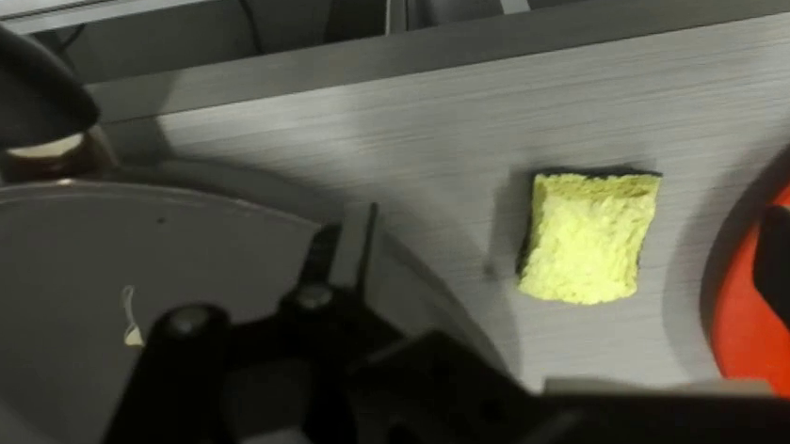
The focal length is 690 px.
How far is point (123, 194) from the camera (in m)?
0.228
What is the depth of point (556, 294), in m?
0.308
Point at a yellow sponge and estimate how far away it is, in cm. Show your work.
Location: (589, 239)
Endpoints: (574, 304), (599, 169)
Size in pixels = sqrt((599 - 574)**2 + (304 - 169)**2) = 137 px
Physical size ~ 6.3 cm
Distance from the camera = focal length * physical size / size in pixels = 690 * 6.3 / 137 = 31.7 cm
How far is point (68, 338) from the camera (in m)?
0.343
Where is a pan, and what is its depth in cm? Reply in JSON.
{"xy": [47, 280], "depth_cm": 32.0}
